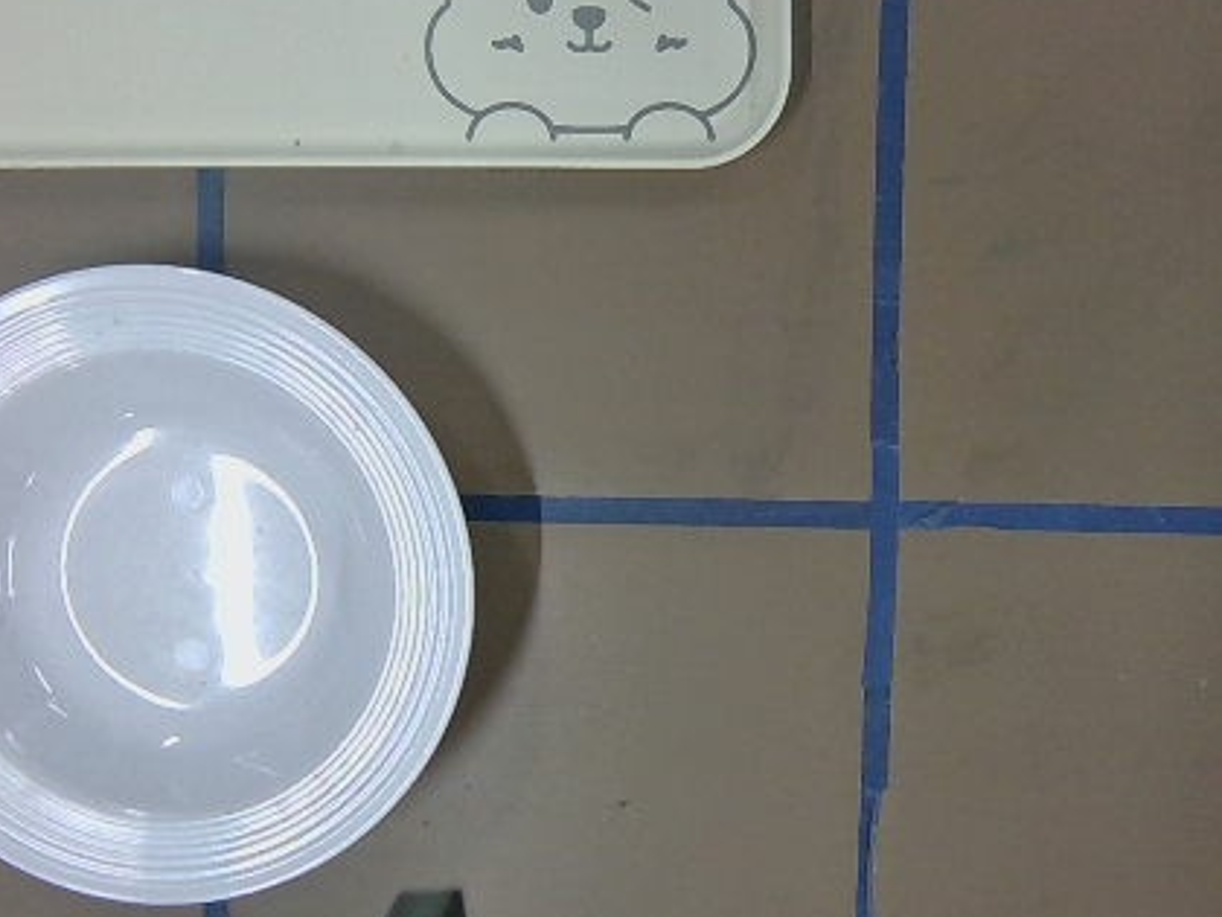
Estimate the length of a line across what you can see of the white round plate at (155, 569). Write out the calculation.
Physical span ≈ 22.2 cm
Opposite edges: (10, 295), (297, 870)
Apparent span = sqrt((297 - 10)^2 + (870 - 295)^2) = 643 px
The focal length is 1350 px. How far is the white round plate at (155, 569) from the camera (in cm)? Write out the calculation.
Depth = focal length * physical span / apparent span = 1350 * 22.2 / 643 = 46.6 cm
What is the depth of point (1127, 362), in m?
0.487
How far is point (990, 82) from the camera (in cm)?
47.9
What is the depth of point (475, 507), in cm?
49.5
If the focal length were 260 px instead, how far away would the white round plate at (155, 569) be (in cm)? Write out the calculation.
Depth = focal length * physical span / apparent span = 260 * 22.2 / 643 = 9.0 cm
